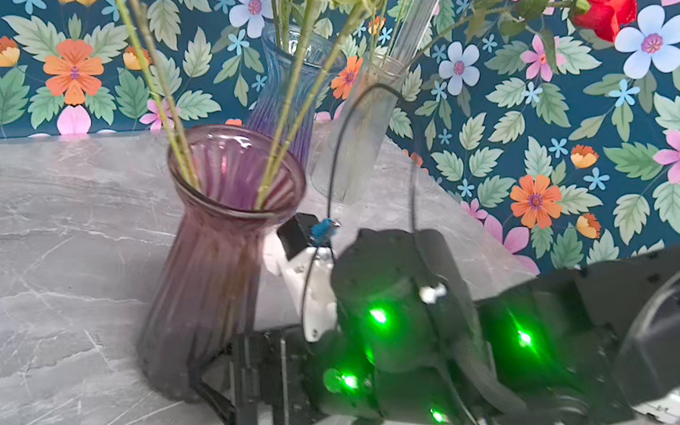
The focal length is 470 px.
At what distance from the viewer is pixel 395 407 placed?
29.6cm

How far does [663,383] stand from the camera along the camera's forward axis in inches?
9.56

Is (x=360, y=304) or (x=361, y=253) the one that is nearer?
(x=360, y=304)

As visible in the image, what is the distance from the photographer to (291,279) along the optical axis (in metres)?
0.361

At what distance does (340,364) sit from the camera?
32.2 centimetres

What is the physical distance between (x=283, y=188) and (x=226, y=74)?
45.8 cm

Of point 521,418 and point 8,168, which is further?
point 8,168

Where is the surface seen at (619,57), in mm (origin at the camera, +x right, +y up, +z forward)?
(402, 210, 687)

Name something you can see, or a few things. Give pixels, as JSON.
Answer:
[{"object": "ribbed pink-brown glass vase", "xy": [219, 253]}]

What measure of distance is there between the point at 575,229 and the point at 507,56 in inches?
11.58

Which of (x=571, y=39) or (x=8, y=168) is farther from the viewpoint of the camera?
(x=571, y=39)

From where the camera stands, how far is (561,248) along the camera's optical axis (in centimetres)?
79.5

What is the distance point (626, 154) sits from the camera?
0.704m

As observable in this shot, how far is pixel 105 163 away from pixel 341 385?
44.6 cm

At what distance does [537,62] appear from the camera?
0.773 m

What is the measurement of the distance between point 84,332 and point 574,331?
0.399 metres

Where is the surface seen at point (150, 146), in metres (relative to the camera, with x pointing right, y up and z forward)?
(-0.271, 0.088, 0.652)

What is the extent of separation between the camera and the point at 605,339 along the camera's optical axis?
0.828 feet
